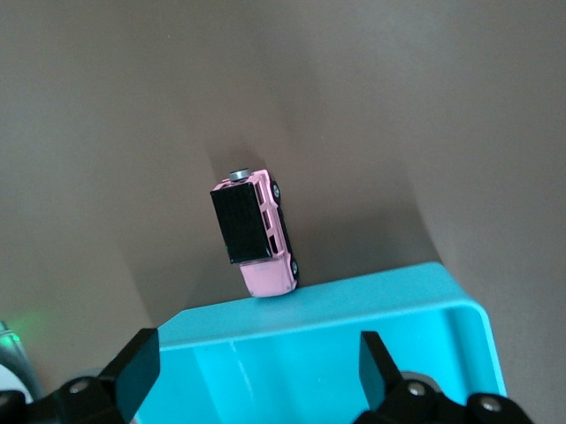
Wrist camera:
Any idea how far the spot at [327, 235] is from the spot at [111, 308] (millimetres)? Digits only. 294
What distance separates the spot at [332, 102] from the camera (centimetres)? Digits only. 31.2
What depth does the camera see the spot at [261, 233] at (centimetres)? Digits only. 30.8
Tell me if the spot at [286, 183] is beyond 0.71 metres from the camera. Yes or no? No
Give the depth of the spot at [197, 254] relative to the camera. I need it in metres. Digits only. 0.383
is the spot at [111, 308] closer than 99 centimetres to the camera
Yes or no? Yes
